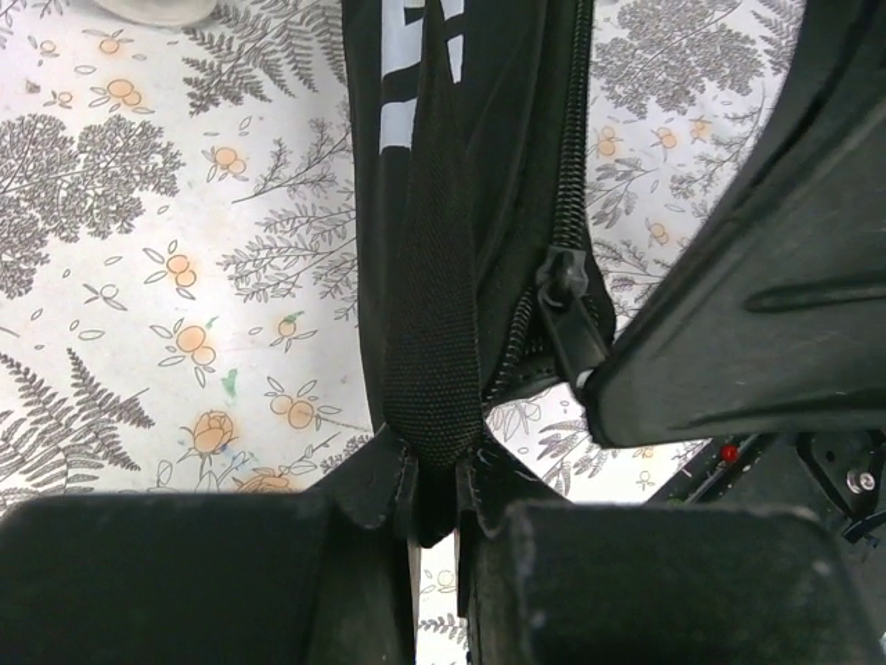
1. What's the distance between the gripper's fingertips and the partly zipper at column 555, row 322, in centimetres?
4.5 centimetres.
